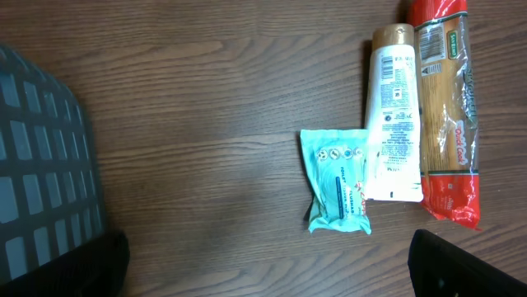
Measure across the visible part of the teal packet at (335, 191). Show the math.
Real size ≈ 12.0 cm
Edge pixels: (334, 130), (337, 230)
Size in pixels = √((337 − 334)² + (230 − 130)²) = 100 px
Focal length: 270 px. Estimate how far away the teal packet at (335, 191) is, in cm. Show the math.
Distance from the camera = focal length × real size ÷ size in pixels = 270 × 12.0 ÷ 100 = 32.4 cm
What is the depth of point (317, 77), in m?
0.347
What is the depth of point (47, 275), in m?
0.064
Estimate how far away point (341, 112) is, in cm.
35.0
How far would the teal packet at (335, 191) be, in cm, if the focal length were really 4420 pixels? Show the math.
Distance from the camera = focal length × real size ÷ size in pixels = 4420 × 12.0 ÷ 100 = 530.4 cm
